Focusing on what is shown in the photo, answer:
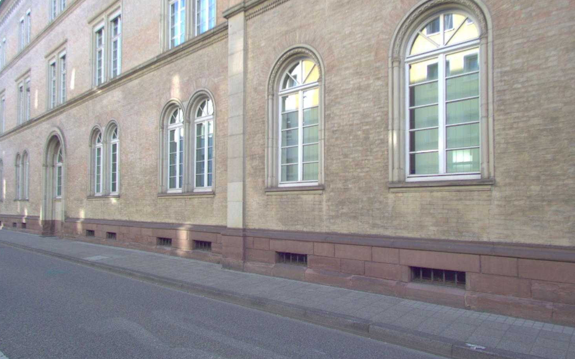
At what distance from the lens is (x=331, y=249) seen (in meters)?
7.16

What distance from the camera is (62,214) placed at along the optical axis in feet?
55.3

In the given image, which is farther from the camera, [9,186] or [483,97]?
[9,186]

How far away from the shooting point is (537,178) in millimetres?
5280

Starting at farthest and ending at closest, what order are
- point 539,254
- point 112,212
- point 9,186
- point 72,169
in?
point 9,186 → point 72,169 → point 112,212 → point 539,254

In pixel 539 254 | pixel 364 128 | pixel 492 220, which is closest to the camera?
pixel 539 254

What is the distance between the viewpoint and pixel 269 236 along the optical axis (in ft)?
26.8

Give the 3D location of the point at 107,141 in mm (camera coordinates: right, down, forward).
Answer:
(-6823, -1390, 14506)

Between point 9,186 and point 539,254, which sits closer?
point 539,254

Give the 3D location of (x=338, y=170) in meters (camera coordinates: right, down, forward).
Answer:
(0.93, -0.16, 7.26)

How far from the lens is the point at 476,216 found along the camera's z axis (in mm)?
5704

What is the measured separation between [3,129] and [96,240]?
672 inches

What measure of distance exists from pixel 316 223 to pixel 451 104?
3071 millimetres

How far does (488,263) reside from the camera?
5.49 metres

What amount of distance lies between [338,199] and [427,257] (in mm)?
1850

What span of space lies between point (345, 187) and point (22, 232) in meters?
20.7

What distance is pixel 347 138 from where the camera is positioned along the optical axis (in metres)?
7.15

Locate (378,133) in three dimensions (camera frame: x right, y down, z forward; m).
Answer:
(1.53, -0.75, 6.77)

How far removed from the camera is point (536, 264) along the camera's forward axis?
5.17m

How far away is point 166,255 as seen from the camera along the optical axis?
11.0m

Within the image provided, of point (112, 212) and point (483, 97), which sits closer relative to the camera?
point (483, 97)

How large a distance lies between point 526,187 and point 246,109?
5.67m

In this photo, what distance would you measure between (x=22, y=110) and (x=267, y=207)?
66.8ft
